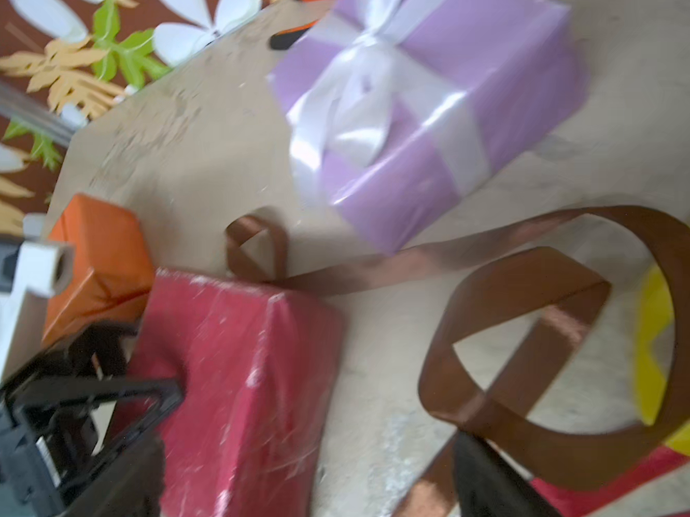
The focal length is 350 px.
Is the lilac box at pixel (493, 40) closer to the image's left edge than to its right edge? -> No.
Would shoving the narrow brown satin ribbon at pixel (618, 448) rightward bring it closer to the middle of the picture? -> No.
